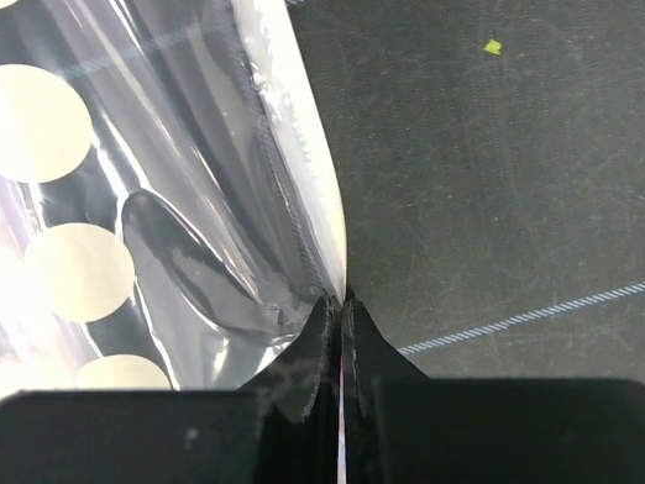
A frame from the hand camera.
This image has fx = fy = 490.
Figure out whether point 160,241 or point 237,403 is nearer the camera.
Point 237,403

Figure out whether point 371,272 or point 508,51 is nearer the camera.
Point 508,51

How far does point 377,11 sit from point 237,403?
~11.1 centimetres

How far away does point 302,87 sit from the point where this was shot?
~12.6 centimetres

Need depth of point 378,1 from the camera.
~11.9 centimetres

